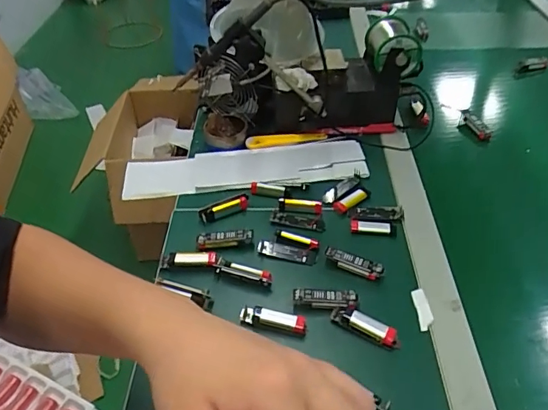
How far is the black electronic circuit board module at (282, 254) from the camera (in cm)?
55.5
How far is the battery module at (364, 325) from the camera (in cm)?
47.7
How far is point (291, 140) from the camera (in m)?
0.704
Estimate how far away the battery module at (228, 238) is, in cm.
56.5
